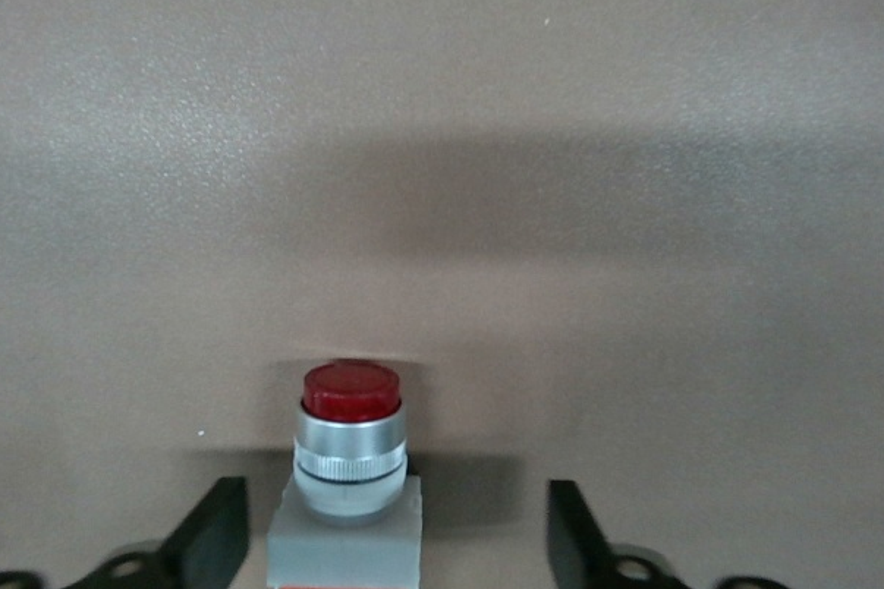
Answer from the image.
(1) For a straight-on approach to the red cap, what lateral and vertical repositioning does the gripper need first? Roughly is fine. Write numbers in words.
Solution: One centimetre left and four centimetres up.
